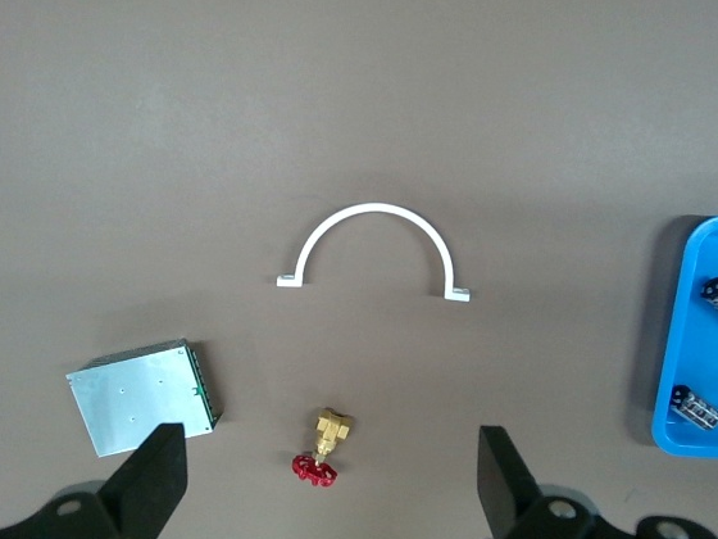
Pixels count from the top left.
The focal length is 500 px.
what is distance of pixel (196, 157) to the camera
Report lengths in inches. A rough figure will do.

20 inches

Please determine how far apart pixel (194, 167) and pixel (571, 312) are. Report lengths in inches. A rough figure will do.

17 inches

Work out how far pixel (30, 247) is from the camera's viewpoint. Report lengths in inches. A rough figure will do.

21 inches

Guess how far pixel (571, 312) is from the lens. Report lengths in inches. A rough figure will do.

21 inches

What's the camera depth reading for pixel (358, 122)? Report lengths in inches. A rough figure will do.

20 inches

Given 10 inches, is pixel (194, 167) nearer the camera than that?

no

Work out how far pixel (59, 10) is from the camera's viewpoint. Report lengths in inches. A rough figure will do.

19 inches

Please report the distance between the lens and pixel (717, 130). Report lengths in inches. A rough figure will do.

20 inches

